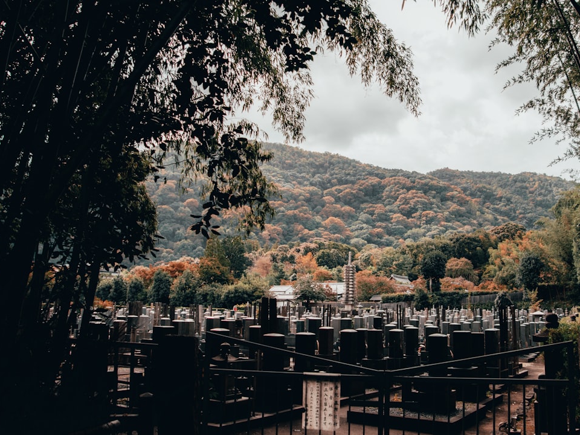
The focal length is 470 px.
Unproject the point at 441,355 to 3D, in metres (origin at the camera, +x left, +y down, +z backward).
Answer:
(-2.19, 1.99, -6.75)

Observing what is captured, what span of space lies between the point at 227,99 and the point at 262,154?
1.53 meters

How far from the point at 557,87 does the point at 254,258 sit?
201 ft

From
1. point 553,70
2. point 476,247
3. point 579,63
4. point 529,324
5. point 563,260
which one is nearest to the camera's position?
point 579,63

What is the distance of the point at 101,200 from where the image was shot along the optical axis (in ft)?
13.9

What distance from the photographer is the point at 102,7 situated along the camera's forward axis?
2775 millimetres

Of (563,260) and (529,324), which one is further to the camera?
(563,260)

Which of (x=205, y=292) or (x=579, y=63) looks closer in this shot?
(x=579, y=63)

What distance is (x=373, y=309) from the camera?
2519cm

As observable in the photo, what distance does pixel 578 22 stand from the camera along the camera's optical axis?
8.98 meters

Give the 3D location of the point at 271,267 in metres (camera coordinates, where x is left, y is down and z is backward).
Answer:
(2.53, 6.86, -64.93)

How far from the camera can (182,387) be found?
3.59 meters

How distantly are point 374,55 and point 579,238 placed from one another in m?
24.4

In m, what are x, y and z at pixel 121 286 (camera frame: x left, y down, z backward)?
(13.11, 5.37, -36.82)

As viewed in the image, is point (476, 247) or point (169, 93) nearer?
point (169, 93)

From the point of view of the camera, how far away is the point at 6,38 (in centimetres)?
267

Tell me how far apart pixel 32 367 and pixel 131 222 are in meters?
1.98

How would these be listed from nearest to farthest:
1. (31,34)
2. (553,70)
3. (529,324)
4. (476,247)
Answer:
(31,34)
(553,70)
(529,324)
(476,247)

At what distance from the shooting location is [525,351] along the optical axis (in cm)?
376

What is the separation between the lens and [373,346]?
7401mm

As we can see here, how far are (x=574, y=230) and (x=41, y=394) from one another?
3239 centimetres

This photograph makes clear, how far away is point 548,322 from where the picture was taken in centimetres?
665

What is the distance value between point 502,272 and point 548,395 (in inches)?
1660
